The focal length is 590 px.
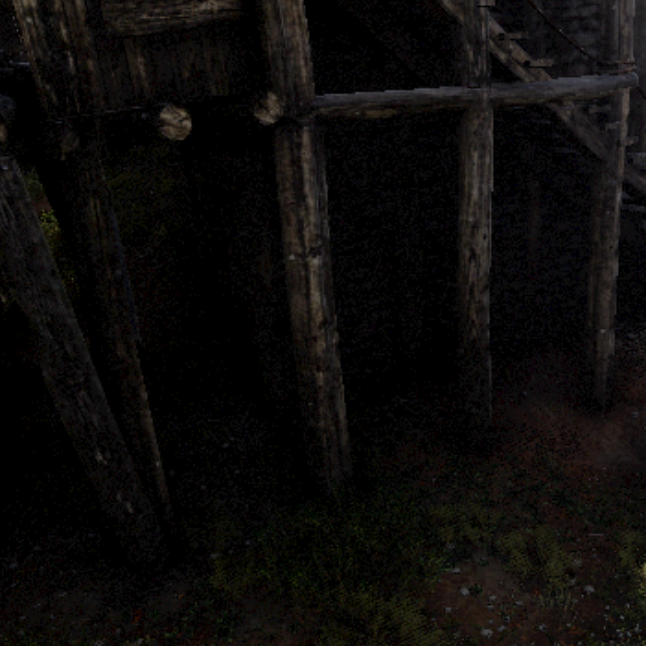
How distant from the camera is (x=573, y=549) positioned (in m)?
6.70

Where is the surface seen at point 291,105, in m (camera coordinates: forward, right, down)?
(6.41, -0.29, -2.28)

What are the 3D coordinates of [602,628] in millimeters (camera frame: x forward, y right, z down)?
(5651, 2879, 3143)

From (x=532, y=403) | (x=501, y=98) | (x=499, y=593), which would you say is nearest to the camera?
(x=499, y=593)

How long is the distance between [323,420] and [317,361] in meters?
0.81

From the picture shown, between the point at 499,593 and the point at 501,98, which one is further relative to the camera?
the point at 501,98

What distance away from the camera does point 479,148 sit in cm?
731

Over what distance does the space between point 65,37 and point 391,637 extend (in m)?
6.57

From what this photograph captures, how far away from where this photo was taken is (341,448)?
7715 millimetres

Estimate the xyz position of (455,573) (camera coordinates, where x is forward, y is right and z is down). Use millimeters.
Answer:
(6568, 1552, 2907)

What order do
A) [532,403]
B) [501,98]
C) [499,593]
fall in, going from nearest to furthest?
1. [499,593]
2. [501,98]
3. [532,403]

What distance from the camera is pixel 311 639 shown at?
5949 mm

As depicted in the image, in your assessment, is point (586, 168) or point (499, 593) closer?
point (499, 593)

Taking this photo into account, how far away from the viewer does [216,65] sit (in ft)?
20.8

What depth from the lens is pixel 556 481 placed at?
7807mm

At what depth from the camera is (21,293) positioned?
19.0 ft

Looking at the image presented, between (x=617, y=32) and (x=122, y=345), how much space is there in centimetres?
737

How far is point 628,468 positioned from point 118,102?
7901 mm

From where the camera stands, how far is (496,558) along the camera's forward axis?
6718mm

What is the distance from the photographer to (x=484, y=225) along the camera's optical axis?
762 centimetres

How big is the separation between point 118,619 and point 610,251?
8032 millimetres

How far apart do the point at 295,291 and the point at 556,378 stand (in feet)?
19.1
